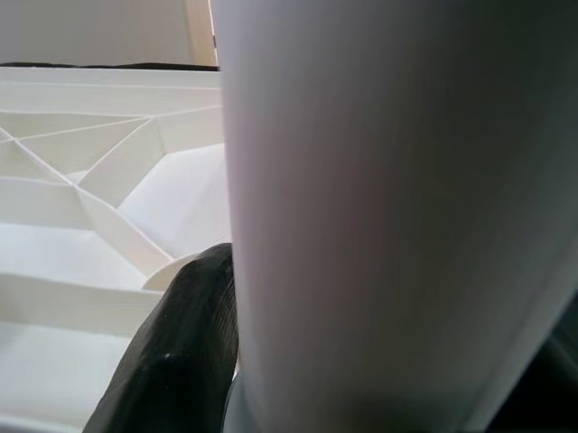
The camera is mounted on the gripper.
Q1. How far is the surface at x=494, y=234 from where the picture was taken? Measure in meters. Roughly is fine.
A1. The camera is 0.05 m from the surface at x=494, y=234.

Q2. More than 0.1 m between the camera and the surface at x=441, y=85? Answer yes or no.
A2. No.

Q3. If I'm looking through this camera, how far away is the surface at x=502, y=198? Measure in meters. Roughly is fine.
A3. Somewhere near 0.05 m.

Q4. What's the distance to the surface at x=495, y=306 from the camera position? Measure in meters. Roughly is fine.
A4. Around 0.06 m.

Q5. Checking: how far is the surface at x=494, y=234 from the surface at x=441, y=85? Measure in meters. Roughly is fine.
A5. Estimated: 0.02 m.

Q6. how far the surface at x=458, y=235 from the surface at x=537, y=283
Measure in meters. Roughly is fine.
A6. Straight line: 0.02 m.

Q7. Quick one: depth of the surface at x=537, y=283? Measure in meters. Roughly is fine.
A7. The surface at x=537, y=283 sits about 0.06 m away.

